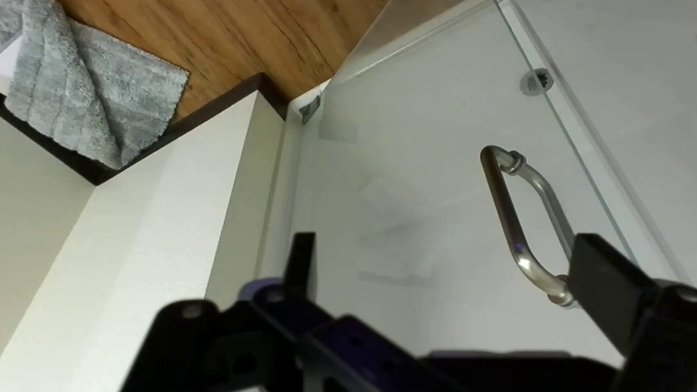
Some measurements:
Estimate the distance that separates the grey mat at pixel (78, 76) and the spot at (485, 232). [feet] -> 5.0
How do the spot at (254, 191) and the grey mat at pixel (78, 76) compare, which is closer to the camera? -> spot at (254, 191)
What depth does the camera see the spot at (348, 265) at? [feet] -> 4.5
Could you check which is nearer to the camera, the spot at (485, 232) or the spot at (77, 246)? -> spot at (485, 232)
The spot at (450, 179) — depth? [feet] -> 4.3
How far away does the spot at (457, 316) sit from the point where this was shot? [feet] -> 4.0
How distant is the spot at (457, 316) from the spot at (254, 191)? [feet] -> 2.2
